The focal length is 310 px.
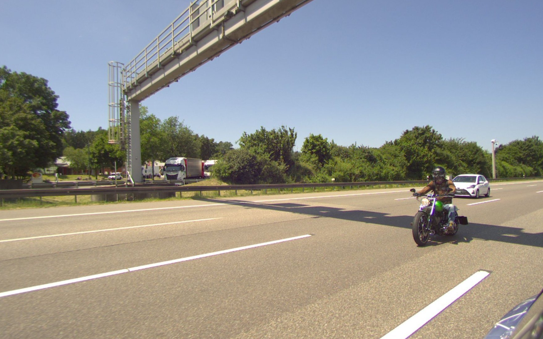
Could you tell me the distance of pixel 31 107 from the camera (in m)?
50.9

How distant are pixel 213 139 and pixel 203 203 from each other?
209ft

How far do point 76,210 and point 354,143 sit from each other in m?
39.2

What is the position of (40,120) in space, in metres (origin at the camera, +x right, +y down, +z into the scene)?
(-38.51, -7.82, 49.82)

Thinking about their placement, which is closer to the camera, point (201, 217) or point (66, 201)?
point (201, 217)

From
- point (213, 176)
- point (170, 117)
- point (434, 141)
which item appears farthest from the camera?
point (434, 141)

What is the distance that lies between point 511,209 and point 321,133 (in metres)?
28.4

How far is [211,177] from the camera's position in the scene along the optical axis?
28.3 metres

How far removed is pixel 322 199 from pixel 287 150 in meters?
17.4

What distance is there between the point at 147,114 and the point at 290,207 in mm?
34979

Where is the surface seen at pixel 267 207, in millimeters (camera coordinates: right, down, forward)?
(-165, 1576, 13351)

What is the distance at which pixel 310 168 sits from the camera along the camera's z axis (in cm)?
3507

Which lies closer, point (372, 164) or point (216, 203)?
point (216, 203)

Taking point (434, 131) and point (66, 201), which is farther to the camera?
point (434, 131)

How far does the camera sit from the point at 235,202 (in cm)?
1540

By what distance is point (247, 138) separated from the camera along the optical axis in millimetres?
31281

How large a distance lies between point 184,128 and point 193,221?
4634 cm

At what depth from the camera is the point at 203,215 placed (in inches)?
421

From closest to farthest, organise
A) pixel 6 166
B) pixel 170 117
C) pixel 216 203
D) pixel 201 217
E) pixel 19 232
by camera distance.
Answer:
pixel 19 232 → pixel 201 217 → pixel 216 203 → pixel 6 166 → pixel 170 117

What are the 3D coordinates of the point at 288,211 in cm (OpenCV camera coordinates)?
(64, 156, 1182)

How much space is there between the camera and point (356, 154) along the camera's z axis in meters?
42.9

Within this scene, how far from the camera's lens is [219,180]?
27.7 metres

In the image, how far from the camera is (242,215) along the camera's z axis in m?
10.7
